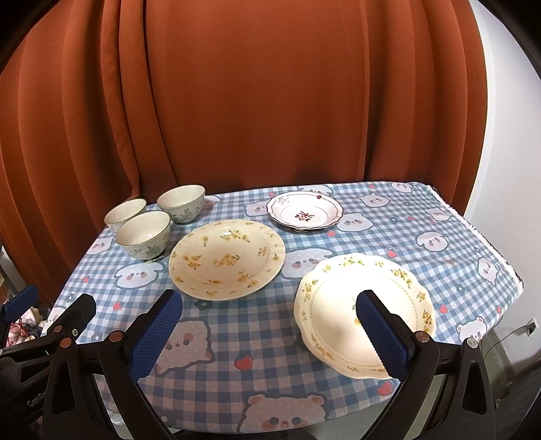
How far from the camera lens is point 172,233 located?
0.468 metres

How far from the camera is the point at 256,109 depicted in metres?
0.491

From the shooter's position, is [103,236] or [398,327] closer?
[398,327]

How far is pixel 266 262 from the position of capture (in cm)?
33.3

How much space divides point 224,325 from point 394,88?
772 millimetres

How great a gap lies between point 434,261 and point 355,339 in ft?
0.906

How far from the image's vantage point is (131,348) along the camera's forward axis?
0.185 ft

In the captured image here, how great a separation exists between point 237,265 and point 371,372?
27.4cm

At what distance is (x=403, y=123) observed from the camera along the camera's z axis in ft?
1.743

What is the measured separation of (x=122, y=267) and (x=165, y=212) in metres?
0.162

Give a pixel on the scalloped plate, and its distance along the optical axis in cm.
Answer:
[334, 307], 28.3 cm

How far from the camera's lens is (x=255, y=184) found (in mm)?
633

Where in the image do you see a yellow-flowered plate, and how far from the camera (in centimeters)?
[227,259], 37.7 centimeters

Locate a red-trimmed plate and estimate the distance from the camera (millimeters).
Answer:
(304,212), 506 millimeters

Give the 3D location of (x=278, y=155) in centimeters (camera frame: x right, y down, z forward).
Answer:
(2.8, -22.5, 58.5)

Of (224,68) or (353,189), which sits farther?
(353,189)

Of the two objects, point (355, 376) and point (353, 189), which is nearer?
point (355, 376)

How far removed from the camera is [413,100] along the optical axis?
47.1 centimetres

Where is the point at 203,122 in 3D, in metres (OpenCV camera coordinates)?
(-0.178, -0.296, 0.486)

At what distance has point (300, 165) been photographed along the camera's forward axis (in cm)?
61.3
